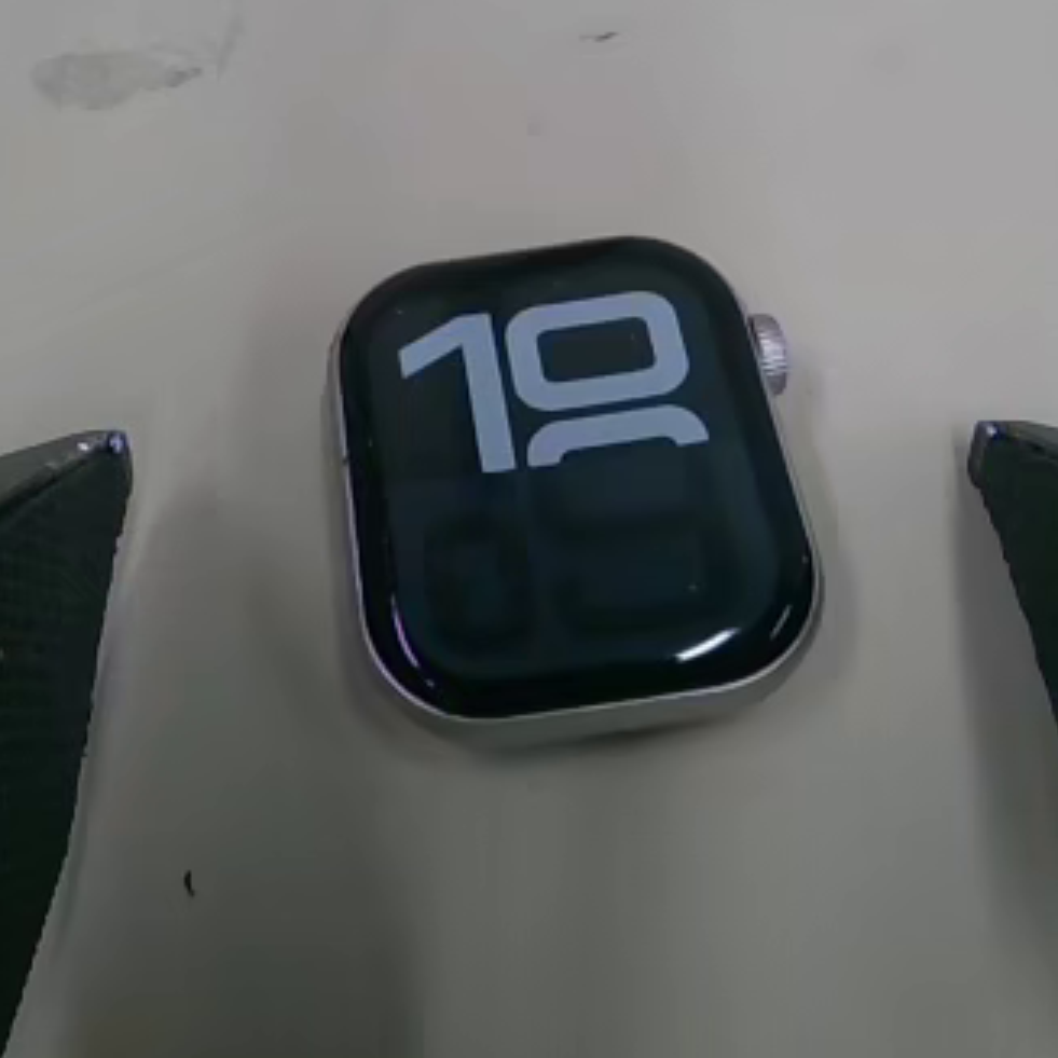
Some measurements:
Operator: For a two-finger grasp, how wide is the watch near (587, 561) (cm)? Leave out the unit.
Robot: 3.5
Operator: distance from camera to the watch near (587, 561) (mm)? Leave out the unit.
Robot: 97
